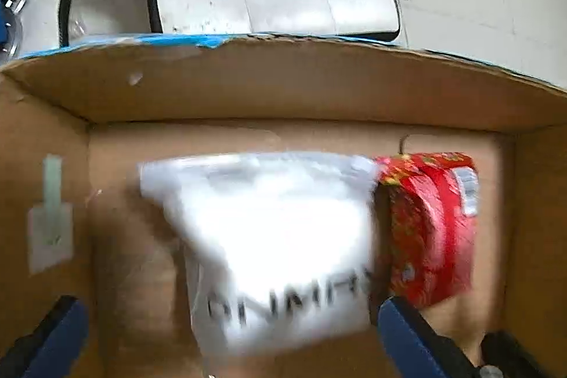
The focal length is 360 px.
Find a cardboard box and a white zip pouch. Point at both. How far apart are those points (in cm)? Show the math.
Cardboard box: at (345, 89), depth ≈ 14.8 cm
White zip pouch: at (275, 247), depth ≈ 15.3 cm
Difference across the image ≈ 7.6 cm
Depth difference = 15.3 - 14.8 = 0.5 cm
Distance = √(difference across the image² + depth difference²) = √(7.6² + 0.5²) = 7.6 cm
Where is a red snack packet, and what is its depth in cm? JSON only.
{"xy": [432, 229], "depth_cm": 17.6}
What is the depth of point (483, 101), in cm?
14.8
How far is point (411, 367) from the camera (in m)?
0.081
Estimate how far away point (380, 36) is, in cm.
53.7
